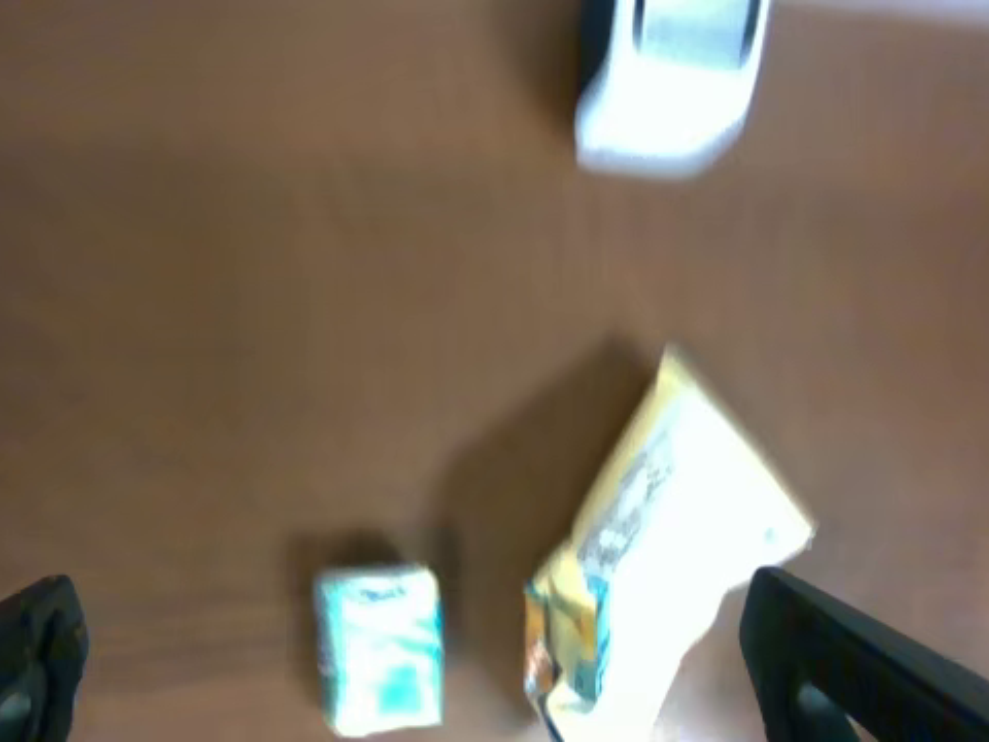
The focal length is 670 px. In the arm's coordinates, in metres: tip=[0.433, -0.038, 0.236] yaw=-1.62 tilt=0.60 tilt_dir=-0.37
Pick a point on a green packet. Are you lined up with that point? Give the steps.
Green packet: pixel (689, 518)
Where the gripper would land if lowered vertically: (311, 489)
Error right in the picture ≈ 0.178 m
Error up in the picture ≈ -0.010 m
Picture right, in the arm's axes = (cos(yaw), sin(yaw)) = (cos(-1.62), sin(-1.62)) = (-0.049, -0.999)
Picture up, in the arm's axes = (-sin(yaw), cos(yaw)) = (0.999, -0.049)
Move = error right · picture right + error up · picture up = 0.178 · (-0.049, -0.999) + (-0.010) · (0.999, -0.049) = (-0.019, -0.177) m
Target = tip + move = (0.433, -0.038) + (-0.019, -0.177) = (0.414, -0.215) m
Distance to move = √((-0.019)² + (-0.177)²) = 0.178 m
Lined up (within 0.02 m)? 0.178 ≥ 0.02, so no
